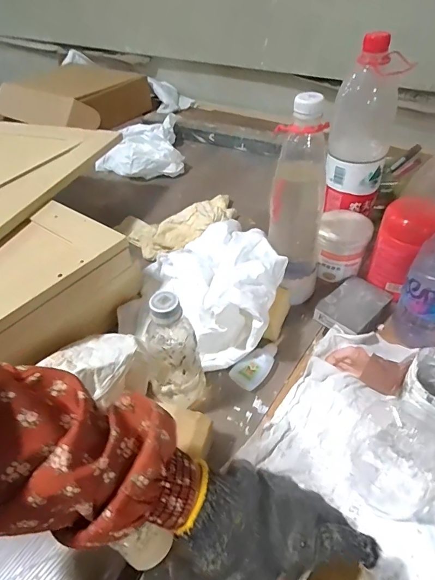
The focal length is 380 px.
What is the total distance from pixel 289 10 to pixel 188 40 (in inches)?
35.46

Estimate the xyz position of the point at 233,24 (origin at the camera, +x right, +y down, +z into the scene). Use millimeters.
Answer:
(75, -1274, 1840)

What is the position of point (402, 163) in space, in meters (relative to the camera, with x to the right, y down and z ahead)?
(0.328, -0.226, 0.682)

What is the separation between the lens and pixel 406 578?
13.18 inches

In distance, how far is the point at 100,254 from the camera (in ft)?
1.57

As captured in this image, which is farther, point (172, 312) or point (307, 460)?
point (307, 460)

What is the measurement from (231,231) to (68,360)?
0.30 meters

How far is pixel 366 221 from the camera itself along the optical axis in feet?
1.88

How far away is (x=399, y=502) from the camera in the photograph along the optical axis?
37.9 centimetres

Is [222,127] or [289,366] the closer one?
[289,366]

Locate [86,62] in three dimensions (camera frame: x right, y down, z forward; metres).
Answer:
(-0.426, -0.741, 1.251)

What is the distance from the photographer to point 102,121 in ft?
3.36

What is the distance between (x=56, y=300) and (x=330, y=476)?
1.194 feet

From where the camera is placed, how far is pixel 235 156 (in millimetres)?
918

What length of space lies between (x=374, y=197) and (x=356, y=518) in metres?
0.44

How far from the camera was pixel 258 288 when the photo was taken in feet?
1.52

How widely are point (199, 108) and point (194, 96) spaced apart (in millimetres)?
87

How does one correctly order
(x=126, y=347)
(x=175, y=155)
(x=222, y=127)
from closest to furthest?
1. (x=126, y=347)
2. (x=175, y=155)
3. (x=222, y=127)

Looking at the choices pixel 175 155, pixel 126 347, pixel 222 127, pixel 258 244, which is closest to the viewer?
pixel 126 347

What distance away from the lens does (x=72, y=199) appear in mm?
771

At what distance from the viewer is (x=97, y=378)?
43.0 centimetres

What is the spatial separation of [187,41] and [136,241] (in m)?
1.43

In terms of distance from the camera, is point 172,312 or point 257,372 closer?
point 172,312
